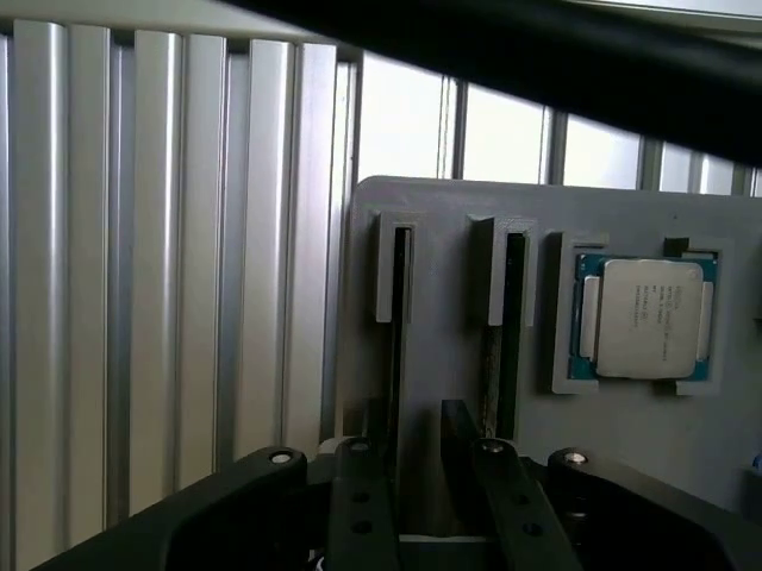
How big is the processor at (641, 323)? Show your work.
Physical size ≈ 4.3 cm
Endpoints: (640, 378), (644, 258)
Size in the image = √((644 - 640)² + (378 - 258)²) = 120 px
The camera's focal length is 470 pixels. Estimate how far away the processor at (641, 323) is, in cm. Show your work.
Depth = focal length × physical size / size in the image = 470 × 4.3 / 120 = 16.8 cm
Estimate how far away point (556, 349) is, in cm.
16.6
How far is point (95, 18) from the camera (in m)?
0.163
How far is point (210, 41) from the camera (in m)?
0.165
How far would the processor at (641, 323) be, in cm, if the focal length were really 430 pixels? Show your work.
Depth = focal length × physical size / size in the image = 430 × 4.3 / 120 = 15.4 cm
